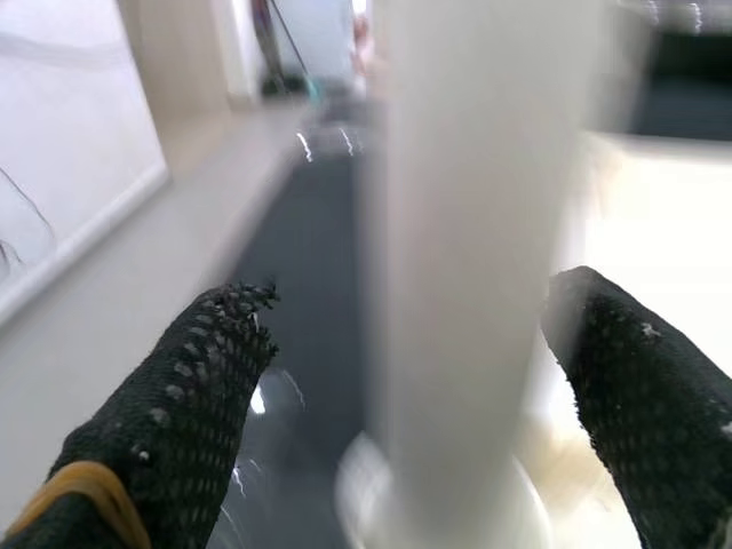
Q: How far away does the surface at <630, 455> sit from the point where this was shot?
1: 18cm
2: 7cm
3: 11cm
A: 2
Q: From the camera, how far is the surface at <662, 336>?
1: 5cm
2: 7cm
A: 2
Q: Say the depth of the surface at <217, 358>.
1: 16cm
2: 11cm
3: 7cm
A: 3
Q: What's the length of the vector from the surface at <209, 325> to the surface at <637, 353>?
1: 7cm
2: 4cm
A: 1
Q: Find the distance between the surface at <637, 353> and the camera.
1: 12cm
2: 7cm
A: 2
